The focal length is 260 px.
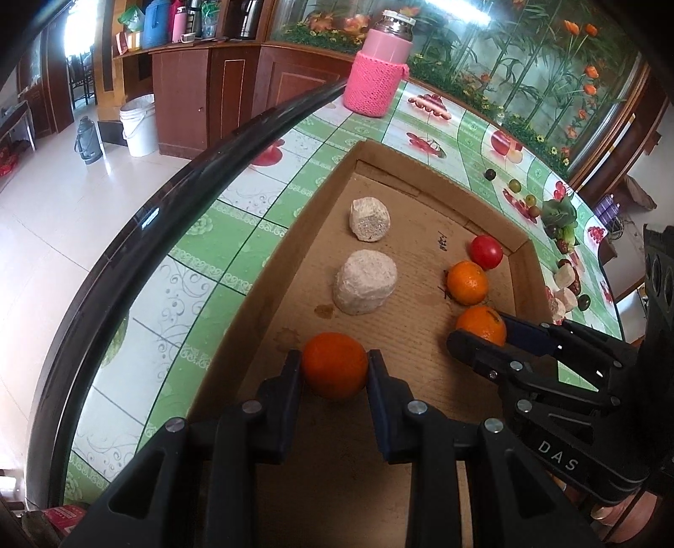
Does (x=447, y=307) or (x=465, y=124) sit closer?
(x=447, y=307)

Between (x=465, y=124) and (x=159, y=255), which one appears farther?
(x=465, y=124)

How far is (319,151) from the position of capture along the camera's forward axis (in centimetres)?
23.9

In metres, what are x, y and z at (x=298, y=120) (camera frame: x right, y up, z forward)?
(-0.041, 0.205, 0.262)

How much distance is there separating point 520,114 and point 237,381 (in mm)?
1491

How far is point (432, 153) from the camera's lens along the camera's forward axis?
1.043ft

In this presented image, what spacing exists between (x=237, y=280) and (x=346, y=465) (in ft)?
0.389

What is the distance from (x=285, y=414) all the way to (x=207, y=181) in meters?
0.178

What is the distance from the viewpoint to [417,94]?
0.397m

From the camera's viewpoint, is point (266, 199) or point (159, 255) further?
point (266, 199)

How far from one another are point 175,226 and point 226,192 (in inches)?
2.06

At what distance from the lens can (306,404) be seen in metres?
0.120

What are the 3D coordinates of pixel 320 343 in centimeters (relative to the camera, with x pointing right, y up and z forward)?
(-0.5, -2.2, 10.6)

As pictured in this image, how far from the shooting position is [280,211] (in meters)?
0.182

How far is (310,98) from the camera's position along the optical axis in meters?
0.306

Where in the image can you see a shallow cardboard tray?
(421, 177)

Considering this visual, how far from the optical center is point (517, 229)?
210 mm

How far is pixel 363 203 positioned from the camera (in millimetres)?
169

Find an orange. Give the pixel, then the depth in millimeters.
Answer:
(335, 365), 100 millimeters
